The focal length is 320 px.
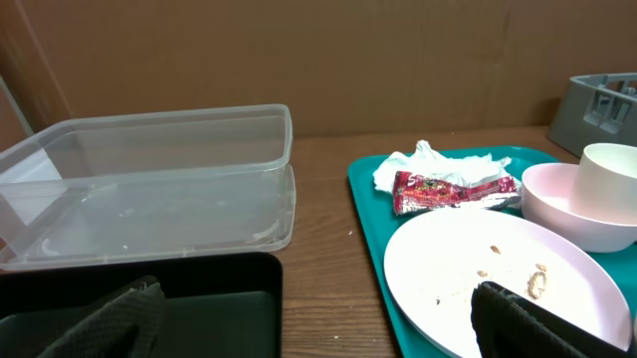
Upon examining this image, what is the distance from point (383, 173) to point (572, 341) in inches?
15.18

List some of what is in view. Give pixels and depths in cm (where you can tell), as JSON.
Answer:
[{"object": "table", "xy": [323, 209], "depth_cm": 41.3}, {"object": "plate", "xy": [478, 278]}]

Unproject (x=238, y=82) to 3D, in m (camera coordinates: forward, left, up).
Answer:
(0.558, 0.143, 0.170)

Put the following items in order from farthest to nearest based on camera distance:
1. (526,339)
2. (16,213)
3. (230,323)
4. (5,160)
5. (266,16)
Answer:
(266,16)
(5,160)
(16,213)
(230,323)
(526,339)

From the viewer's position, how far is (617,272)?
301mm

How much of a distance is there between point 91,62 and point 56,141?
0.643ft

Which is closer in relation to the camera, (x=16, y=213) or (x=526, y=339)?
(x=526, y=339)

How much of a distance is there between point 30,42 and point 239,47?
33.6cm

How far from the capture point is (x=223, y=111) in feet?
1.438

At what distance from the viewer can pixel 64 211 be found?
0.315 metres

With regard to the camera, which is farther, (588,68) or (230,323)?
(588,68)

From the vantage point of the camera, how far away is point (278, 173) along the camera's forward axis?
30.5 centimetres

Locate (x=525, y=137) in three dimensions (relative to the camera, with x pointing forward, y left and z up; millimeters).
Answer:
(573, -365, 76)

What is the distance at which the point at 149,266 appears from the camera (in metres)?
0.282

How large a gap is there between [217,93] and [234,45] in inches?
3.55

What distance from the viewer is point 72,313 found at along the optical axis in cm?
28.8

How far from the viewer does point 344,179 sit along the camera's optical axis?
18.71 inches

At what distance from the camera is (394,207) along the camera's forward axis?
1.258ft
